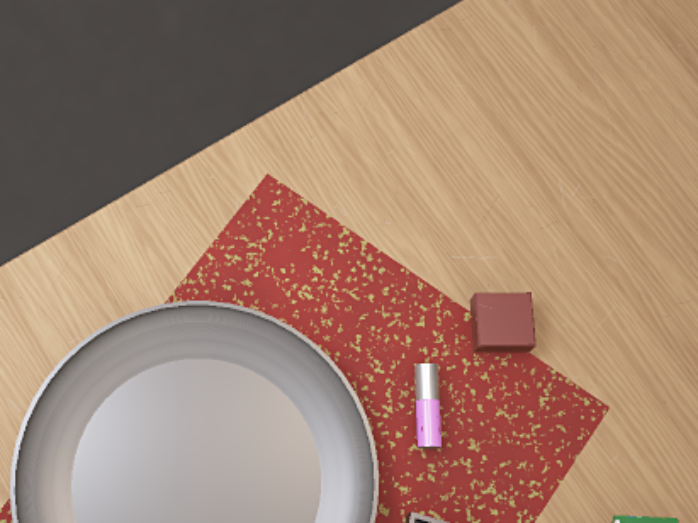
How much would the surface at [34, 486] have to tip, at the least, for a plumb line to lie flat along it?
roughly 65 deg

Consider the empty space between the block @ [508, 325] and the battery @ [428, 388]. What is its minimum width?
roughly 0.033 m

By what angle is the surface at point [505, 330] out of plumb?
roughly 90 deg

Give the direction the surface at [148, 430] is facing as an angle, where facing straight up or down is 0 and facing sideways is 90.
roughly 0 deg

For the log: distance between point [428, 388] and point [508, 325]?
roughly 0.081 m

